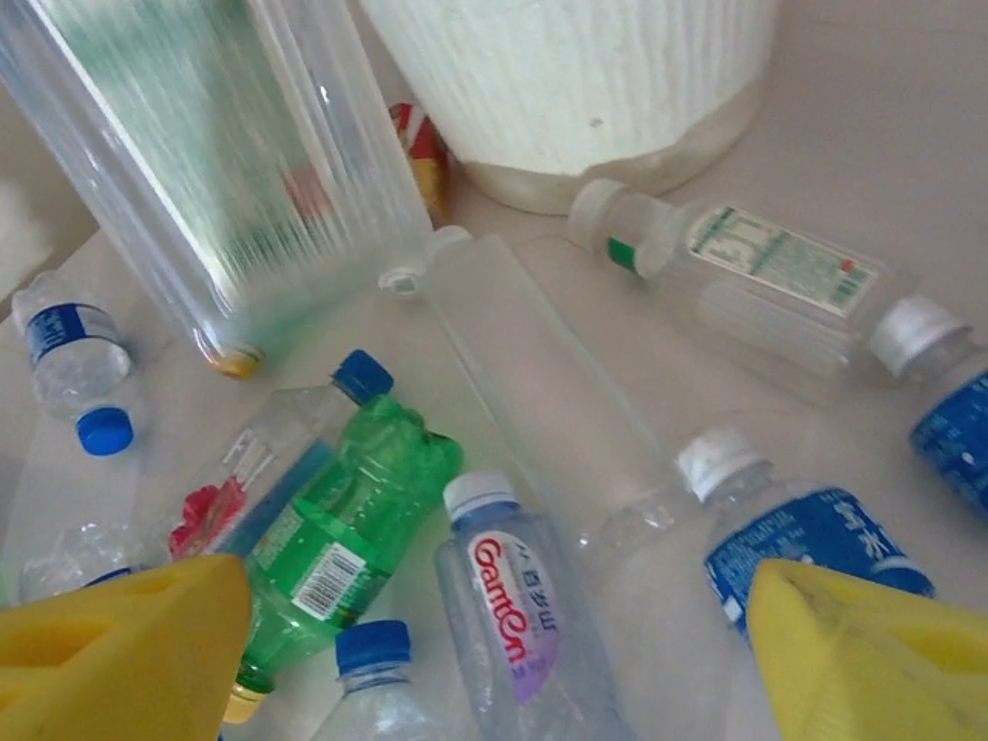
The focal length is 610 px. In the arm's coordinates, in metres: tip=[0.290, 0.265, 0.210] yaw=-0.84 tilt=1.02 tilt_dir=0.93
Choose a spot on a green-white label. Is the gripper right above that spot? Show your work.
Green-white label: at (752, 247)
Where the gripper would land: (638, 669)
Error right in the picture: about 0.073 m
Error up in the picture: about 0.161 m
Picture right, in the arm's axes = (cos(yaw), sin(yaw)) = (cos(-0.84), sin(-0.84)) = (0.667, -0.745)
Picture up, in the arm's axes = (-sin(yaw), cos(yaw)) = (0.745, 0.667)
Move = error right * picture right + error up * picture up = 0.073 * (0.667, -0.745) + 0.161 * (0.745, 0.667) = (0.169, 0.053) m
Target = tip + move = (0.290, 0.265) + (0.169, 0.053) = (0.459, 0.318) m
Distance to move = sqrt(0.169^2 + 0.053^2) = 0.177 m
Lined up (within 0.02 m)? 0.177 >= 0.02, so no
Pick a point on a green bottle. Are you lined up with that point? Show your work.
Green bottle: at (337, 541)
Where the gripper would land: (638, 669)
Error right in the picture: about -0.120 m
Error up in the picture: about 0.049 m
Picture right, in the arm's axes = (cos(yaw), sin(yaw)) = (cos(-0.84), sin(-0.84)) = (0.667, -0.745)
Picture up, in the arm's axes = (-sin(yaw), cos(yaw)) = (0.745, 0.667)
Move = error right * picture right + error up * picture up = -0.120 * (0.667, -0.745) + 0.049 * (0.745, 0.667) = (-0.044, 0.122) m
Target = tip + move = (0.290, 0.265) + (-0.044, 0.122) = (0.246, 0.387) m
Distance to move = sqrt((-0.044)^2 + 0.122^2) = 0.130 m
Lined up (within 0.02 m)? 0.130 >= 0.02, so no
